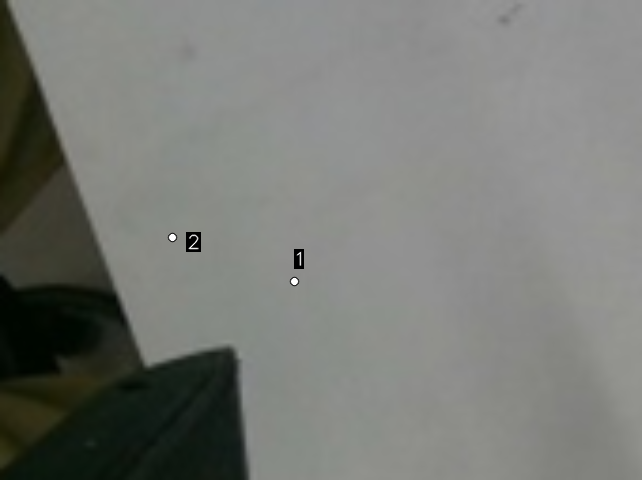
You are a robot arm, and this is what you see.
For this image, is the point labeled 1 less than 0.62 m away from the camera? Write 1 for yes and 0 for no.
1
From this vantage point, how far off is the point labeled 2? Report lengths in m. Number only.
0.262
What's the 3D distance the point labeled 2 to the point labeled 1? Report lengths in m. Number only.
0.035
